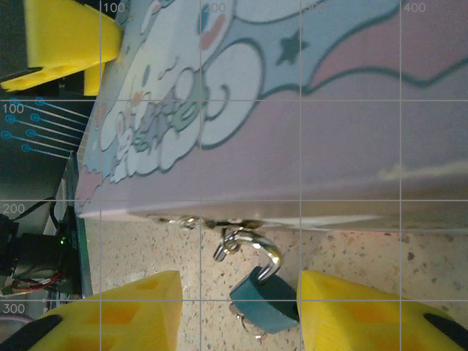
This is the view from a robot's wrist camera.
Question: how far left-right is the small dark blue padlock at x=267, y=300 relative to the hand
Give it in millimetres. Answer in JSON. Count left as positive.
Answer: {"left_mm": -11}

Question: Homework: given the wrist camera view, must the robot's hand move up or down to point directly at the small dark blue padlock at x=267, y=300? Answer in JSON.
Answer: {"estimate": "down"}

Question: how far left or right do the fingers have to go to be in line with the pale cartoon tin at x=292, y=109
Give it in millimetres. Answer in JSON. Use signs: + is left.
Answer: {"left_mm": -6}

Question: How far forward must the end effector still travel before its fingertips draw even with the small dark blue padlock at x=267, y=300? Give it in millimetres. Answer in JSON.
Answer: {"estimate_mm": 7}

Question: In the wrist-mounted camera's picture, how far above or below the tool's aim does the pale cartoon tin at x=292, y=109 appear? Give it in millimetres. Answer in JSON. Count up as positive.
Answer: {"up_mm": 64}

